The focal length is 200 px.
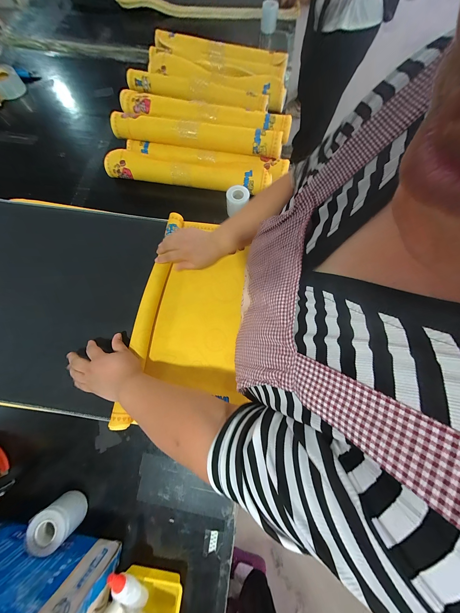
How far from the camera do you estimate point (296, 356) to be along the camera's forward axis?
0.601ft

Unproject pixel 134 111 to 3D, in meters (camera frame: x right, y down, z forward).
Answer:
(-0.294, -0.602, 0.625)

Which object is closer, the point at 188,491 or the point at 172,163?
the point at 188,491

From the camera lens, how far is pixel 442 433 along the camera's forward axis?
102 millimetres

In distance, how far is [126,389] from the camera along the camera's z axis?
35.5cm

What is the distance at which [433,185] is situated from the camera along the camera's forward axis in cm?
5.9

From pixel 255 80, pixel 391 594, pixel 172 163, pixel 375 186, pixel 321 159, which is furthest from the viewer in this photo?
pixel 255 80

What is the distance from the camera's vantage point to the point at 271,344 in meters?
0.22

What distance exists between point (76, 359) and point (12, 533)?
0.35m

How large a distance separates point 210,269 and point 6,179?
2.637ft

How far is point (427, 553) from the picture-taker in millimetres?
97

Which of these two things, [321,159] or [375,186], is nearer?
[375,186]

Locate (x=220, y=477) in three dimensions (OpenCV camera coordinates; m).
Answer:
(-0.010, 0.191, 0.226)

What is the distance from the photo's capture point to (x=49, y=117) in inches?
31.92

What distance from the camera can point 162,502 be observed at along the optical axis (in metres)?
0.42

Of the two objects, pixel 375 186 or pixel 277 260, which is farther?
pixel 277 260

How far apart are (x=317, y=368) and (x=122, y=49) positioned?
1.44 m

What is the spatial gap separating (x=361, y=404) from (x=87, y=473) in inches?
23.07

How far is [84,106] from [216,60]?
0.53m

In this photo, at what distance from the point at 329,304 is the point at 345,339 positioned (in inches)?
1.42

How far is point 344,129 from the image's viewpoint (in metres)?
0.25

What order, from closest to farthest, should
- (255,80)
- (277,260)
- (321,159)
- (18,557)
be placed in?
(277,260) < (321,159) < (18,557) < (255,80)

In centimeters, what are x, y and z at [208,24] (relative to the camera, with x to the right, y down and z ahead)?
(-9.9, -129.3, 92.7)
